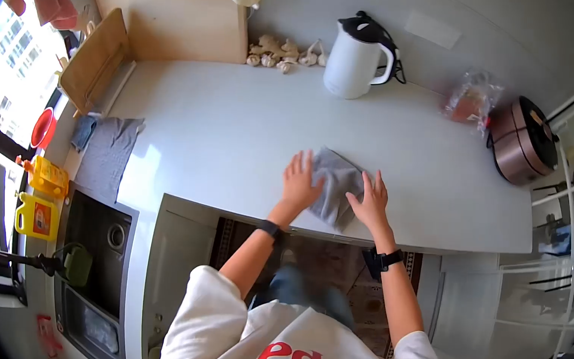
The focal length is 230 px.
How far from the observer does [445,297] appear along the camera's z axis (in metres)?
1.12

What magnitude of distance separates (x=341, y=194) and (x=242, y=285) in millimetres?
342

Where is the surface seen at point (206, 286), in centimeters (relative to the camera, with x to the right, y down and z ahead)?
(-12.0, 15.2, 29.6)

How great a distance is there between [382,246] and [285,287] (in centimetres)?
32.6

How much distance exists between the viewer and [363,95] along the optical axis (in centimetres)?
71.5

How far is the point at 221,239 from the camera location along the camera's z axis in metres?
1.31

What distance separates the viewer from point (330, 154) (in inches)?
23.97

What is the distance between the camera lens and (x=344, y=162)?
1.962ft

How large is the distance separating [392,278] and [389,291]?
0.090 ft

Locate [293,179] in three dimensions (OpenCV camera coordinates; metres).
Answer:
(0.014, 0.000, 0.503)

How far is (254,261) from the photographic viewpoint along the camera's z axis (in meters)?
0.38

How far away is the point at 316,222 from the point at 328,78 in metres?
0.44

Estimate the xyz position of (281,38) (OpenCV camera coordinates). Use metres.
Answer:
(-0.028, -0.463, 0.669)

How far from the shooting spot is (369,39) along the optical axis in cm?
48.5

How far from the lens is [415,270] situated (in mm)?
1227

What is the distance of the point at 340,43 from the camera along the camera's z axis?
0.55 meters

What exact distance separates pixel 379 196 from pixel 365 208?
5.1cm
